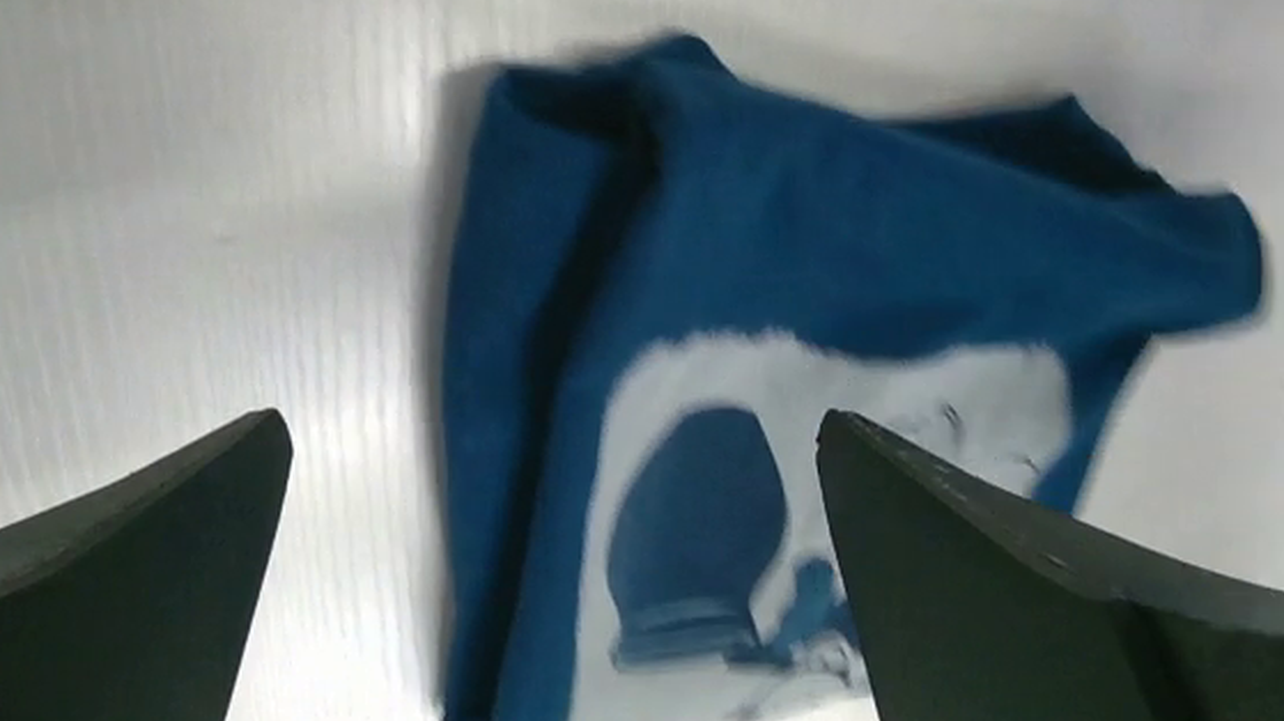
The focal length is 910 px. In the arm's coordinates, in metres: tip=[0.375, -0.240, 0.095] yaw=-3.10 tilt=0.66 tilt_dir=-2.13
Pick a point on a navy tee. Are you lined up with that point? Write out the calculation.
Navy tee: pixel (784, 267)
Going straight down, the gripper lands at: (400, 281)
Offset right in the image ≈ 0.087 m
Offset up in the image ≈ 0.003 m
Image right, in the arm's axes = (cos(yaw), sin(yaw)) = (cos(-3.10), sin(-3.10)) = (-0.999, -0.042)
Image up, in the arm's axes = (-sin(yaw), cos(yaw)) = (0.042, -0.999)
Move = offset right × image right + offset up × image up = 0.087 × (-0.999, -0.042) + 0.003 × (0.042, -0.999) = (-0.087, -0.007) m
Goal = tip + move = (0.375, -0.240) + (-0.087, -0.007) = (0.288, -0.247) m
Distance to move = √((-0.087)² + (-0.007)²) = 0.087 m
Lined up (within 0.02 m)? 0.087 ≥ 0.02, so no
